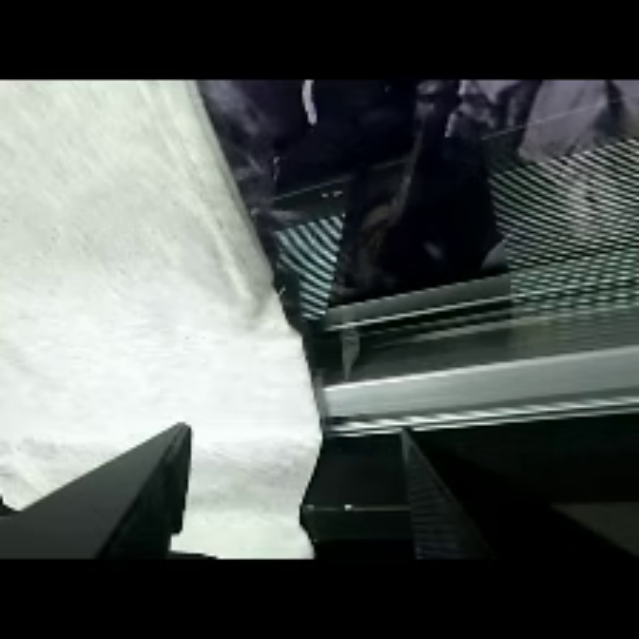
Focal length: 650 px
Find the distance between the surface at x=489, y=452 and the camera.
About 28.3 centimeters.
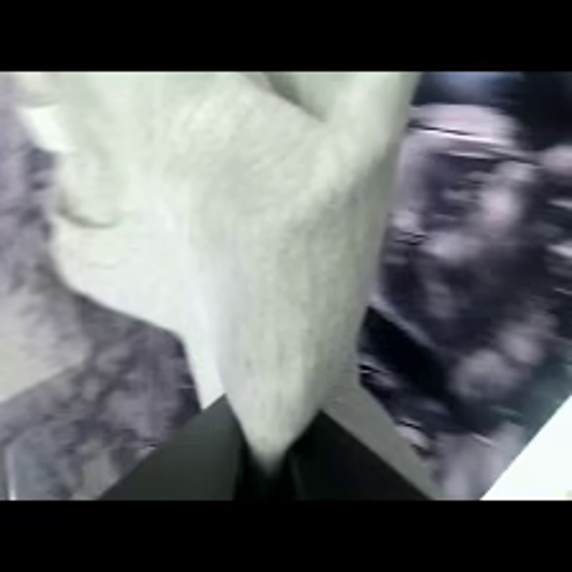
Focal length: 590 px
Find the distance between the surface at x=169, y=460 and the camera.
About 11.2 centimeters.
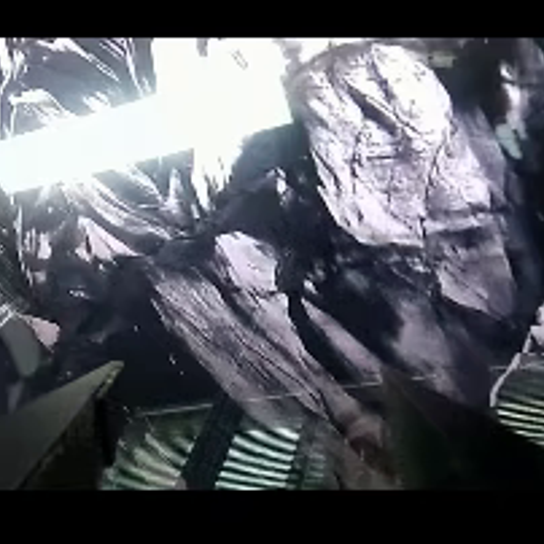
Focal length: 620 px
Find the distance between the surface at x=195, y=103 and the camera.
About 25.4 centimeters.
